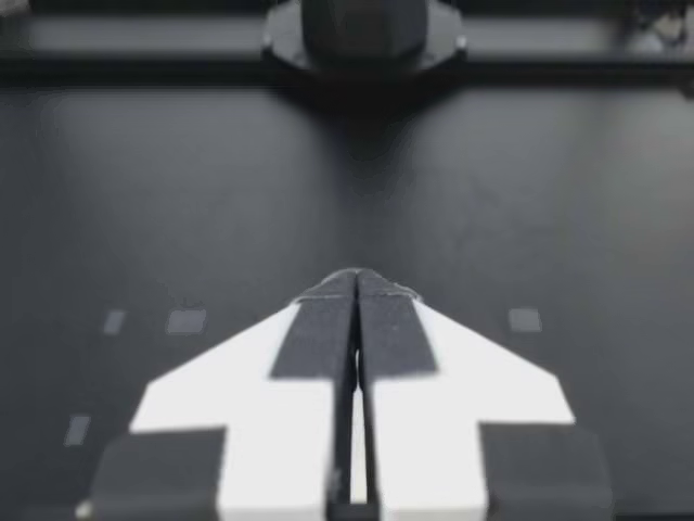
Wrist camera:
The picture puts point 662,154 at a depth of 57 centimeters.
Comparing how far point 310,90 and point 382,256 are from the camera, the farther is point 310,90.
The z-distance from the camera to point 11,102 is 64 centimeters.
Relative to the camera, point 133,237 sits at a depth of 50 centimeters.
The depth of point 53,105 is 63 centimeters.
